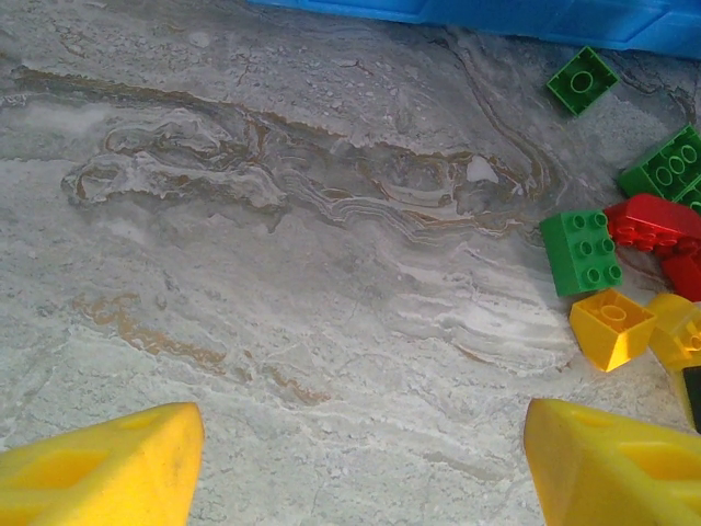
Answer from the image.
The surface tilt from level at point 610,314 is 46°.
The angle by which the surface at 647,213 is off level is 2°.
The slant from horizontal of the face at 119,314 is 0°.
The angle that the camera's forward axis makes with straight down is 19°.
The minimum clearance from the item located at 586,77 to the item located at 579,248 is 74 mm.
